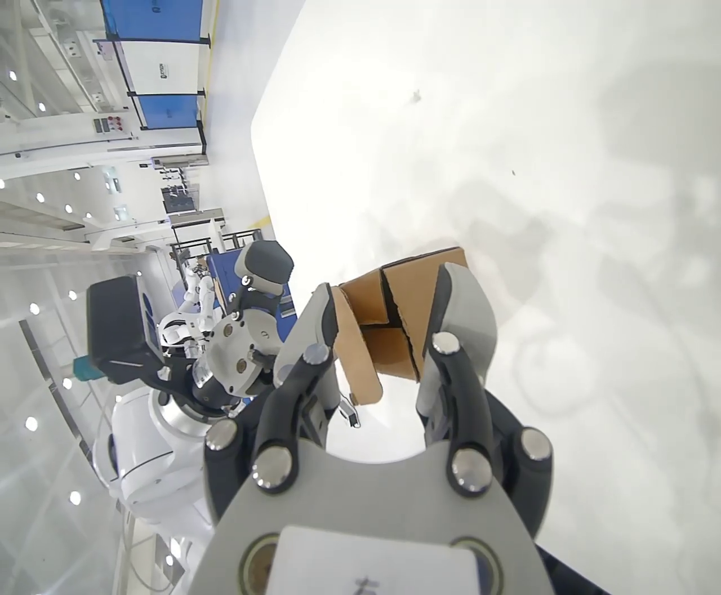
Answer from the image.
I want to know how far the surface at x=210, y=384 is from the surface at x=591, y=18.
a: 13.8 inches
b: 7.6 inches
a
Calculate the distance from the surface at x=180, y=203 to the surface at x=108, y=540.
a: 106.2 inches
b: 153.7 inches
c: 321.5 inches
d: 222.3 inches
d
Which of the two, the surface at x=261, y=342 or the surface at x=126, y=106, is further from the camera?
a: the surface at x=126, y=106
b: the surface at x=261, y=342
a
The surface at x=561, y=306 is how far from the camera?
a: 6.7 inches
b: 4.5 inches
a
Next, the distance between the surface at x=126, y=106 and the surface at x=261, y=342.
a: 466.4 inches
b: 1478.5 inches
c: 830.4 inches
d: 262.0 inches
d
